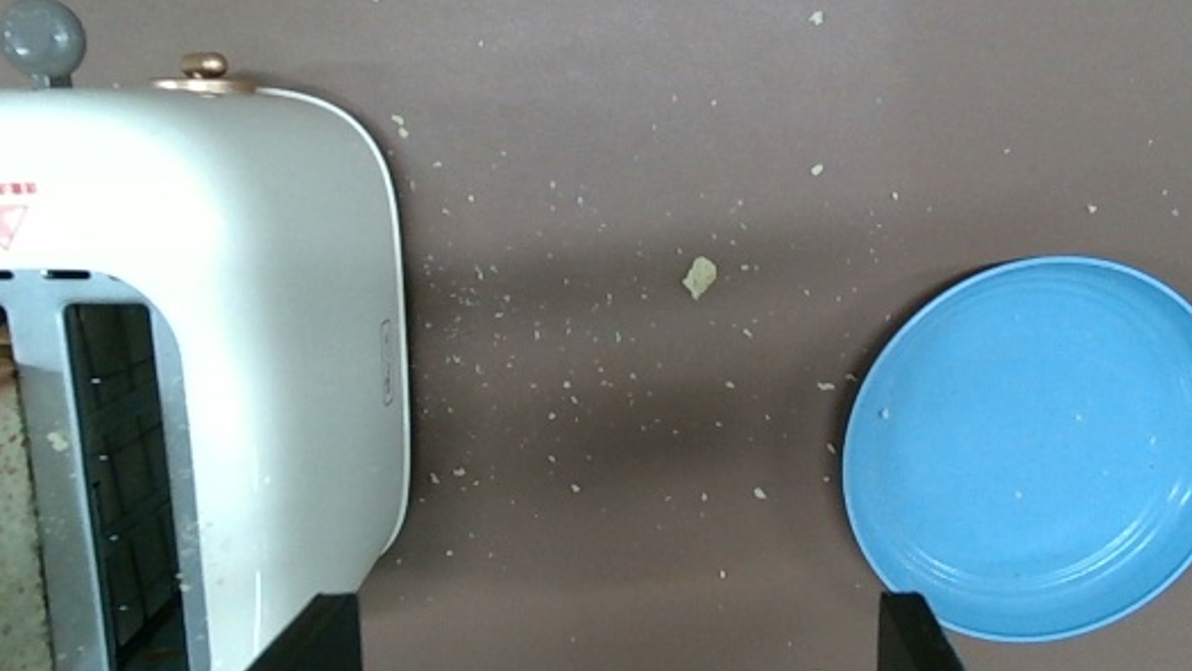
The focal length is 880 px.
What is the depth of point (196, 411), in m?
0.258
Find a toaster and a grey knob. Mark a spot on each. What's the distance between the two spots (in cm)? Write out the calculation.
Toaster: at (180, 241), depth ≈ 25.0 cm
Grey knob: at (44, 37), depth ≈ 25.6 cm
Difference across the image ≈ 7.4 cm
Depth difference = 25.6 − 25.0 = 0.6 cm
Distance = √(difference across the image² + depth difference²) = √(7.4² + 0.6²) = 7.4 cm
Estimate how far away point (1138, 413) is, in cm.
44.2
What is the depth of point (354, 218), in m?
0.345
